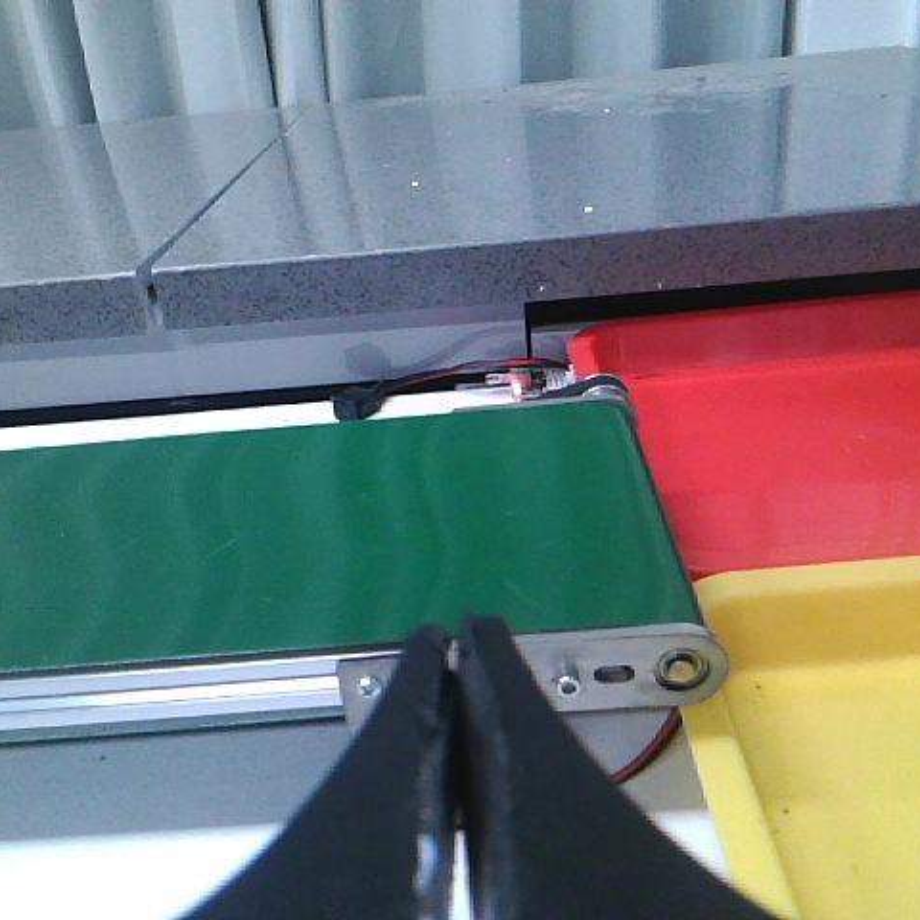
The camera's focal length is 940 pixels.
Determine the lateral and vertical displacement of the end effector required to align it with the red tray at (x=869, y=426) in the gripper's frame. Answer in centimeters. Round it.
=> You'd move 22 centimeters to the right and 10 centimeters down.
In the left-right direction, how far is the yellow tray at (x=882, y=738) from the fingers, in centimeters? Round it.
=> Maybe 14 centimeters to the right.
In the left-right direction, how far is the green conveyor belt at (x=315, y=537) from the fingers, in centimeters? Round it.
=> Maybe 5 centimeters to the left.
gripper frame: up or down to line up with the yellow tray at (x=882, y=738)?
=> Go down.
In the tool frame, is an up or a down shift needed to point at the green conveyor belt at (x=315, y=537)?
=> The gripper should go down.
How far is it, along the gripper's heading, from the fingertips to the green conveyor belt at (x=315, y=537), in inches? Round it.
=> 8 inches or so.
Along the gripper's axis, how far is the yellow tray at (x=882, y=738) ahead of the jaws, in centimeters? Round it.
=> Something like 17 centimeters.
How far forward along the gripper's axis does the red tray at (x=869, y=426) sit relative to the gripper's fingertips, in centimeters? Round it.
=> 38 centimeters ahead.
